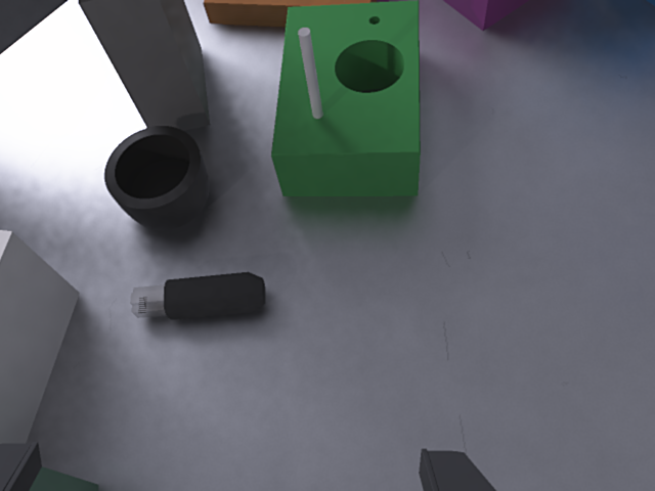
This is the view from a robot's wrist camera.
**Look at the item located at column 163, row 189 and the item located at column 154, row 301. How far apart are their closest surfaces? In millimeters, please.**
29

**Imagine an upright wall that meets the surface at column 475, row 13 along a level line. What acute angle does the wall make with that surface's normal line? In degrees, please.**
90

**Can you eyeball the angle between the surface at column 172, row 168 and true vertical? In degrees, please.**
90

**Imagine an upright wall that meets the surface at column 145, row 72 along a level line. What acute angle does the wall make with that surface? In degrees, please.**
0

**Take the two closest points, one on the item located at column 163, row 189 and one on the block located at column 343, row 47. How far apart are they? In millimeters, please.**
34

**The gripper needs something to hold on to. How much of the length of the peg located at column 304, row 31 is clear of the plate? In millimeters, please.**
48

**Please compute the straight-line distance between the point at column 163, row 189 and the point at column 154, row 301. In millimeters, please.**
61

